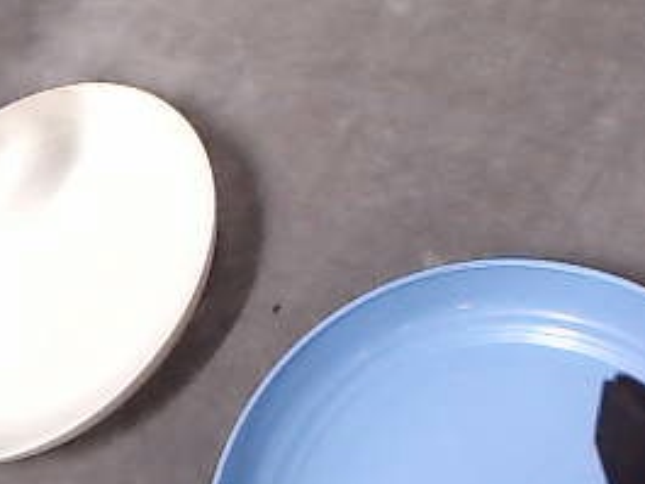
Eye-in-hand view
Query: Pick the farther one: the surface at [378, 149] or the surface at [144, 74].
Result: Farther: the surface at [144, 74]
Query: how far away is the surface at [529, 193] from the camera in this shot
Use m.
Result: The camera is 0.457 m from the surface at [529, 193].
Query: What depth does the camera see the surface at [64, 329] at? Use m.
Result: Approximately 0.491 m.
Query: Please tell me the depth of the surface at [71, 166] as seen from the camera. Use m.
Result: Somewhere near 0.549 m.
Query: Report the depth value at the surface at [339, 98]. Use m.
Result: 0.518 m or so.
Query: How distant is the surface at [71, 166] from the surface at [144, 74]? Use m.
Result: Around 0.067 m.
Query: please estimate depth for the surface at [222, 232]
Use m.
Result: Maybe 0.501 m.
